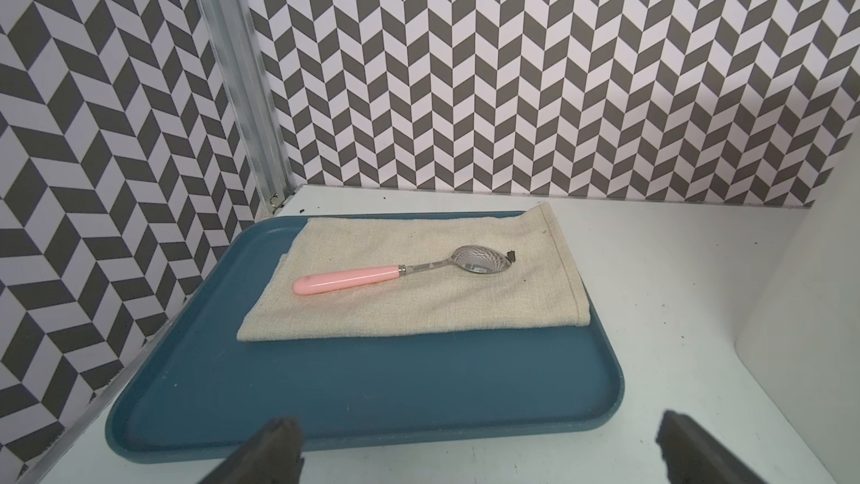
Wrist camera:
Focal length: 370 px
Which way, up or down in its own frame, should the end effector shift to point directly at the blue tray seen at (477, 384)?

For pointing at the blue tray seen at (477, 384), the required vertical shift in the gripper's frame is down.

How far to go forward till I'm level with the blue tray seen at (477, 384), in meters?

Something like 0.11 m.

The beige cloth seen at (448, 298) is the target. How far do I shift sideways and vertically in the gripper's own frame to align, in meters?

Shift 0.01 m to the left and 0.10 m down.

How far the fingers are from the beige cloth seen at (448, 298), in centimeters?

I estimate 20 cm.

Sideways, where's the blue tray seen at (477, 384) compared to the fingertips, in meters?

Should be 0.01 m to the right.

